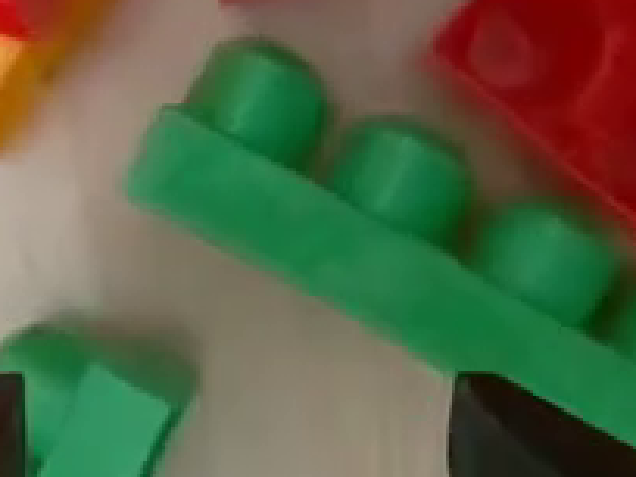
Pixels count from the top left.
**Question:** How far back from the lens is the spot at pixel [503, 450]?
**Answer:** 0.091 m

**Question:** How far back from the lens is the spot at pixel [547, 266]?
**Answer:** 0.189 m

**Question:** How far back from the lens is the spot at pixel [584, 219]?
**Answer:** 0.211 m

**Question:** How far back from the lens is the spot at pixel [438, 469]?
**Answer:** 0.227 m

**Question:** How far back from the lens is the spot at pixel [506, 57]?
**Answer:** 0.182 m

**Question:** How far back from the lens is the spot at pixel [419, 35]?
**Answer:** 0.216 m

